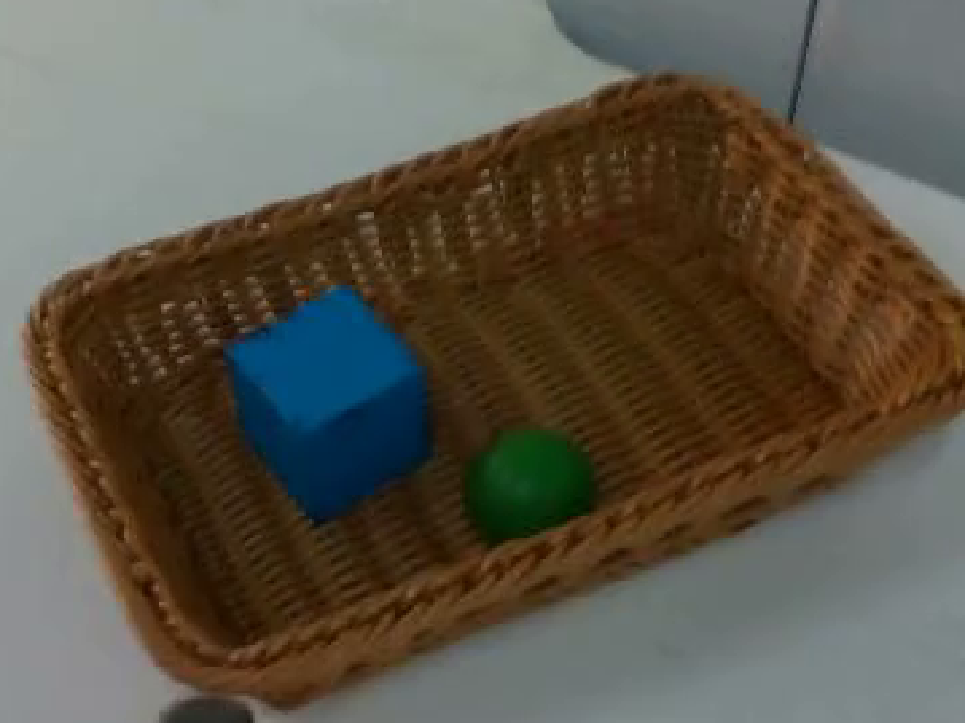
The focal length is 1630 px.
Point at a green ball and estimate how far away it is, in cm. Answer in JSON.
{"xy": [530, 482], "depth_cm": 54.6}
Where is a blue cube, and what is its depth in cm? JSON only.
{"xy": [326, 383], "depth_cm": 55.4}
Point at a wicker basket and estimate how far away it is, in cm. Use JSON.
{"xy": [643, 270], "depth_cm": 65.5}
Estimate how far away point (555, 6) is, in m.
0.790
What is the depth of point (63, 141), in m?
0.744
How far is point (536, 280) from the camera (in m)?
0.656
